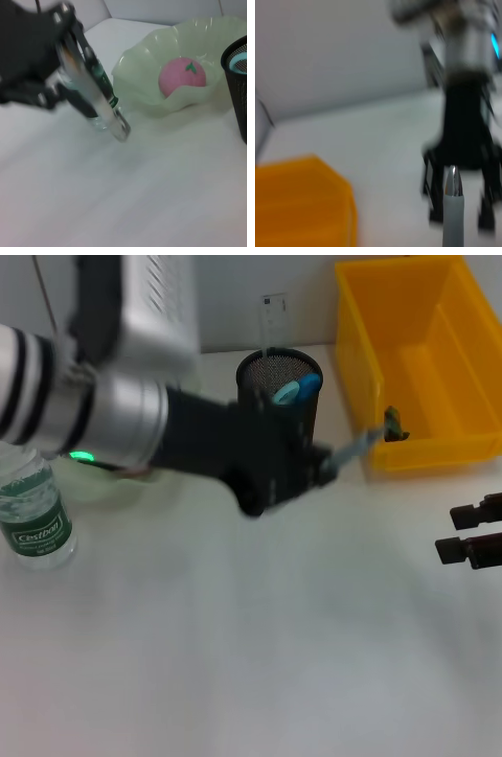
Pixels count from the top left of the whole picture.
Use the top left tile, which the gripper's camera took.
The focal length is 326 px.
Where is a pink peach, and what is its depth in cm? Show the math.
Location: (181, 78)
Edge pixels: (159, 81), (202, 68)
Span in the image = √((202 − 159)² + (81 − 68)²) = 45 px
Actual span ≈ 6.3 cm
Depth = focal length × actual span ÷ span in the image = 326 × 6.3 ÷ 45 = 45.6 cm
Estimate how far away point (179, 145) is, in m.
0.41
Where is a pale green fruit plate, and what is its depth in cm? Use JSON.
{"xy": [141, 68], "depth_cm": 54.2}
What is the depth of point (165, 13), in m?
0.71
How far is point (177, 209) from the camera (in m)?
0.34
